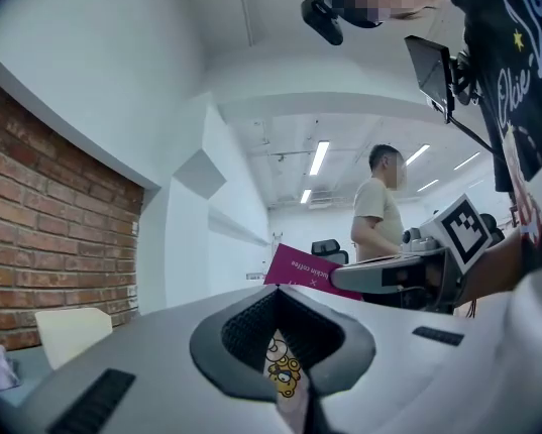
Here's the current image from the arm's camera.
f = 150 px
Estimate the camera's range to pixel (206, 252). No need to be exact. approx. 989 mm
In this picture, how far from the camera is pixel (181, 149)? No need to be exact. approx. 732 mm
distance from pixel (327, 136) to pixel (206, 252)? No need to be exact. approx. 3200 mm
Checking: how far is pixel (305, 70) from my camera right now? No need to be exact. approx. 976 mm
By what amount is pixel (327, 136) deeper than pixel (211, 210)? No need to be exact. approx. 1539 mm
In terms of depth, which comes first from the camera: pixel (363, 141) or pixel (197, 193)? pixel (197, 193)
